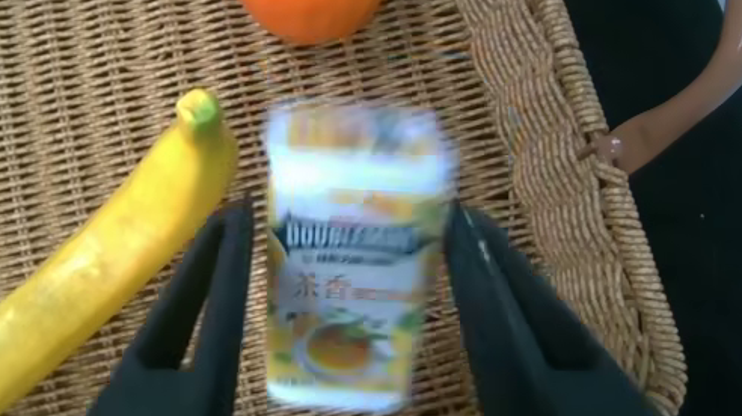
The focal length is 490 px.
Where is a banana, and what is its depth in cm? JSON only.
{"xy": [44, 339], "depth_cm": 18.9}
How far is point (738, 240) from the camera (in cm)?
24.0
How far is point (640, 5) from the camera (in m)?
0.254
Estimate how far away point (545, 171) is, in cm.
21.1
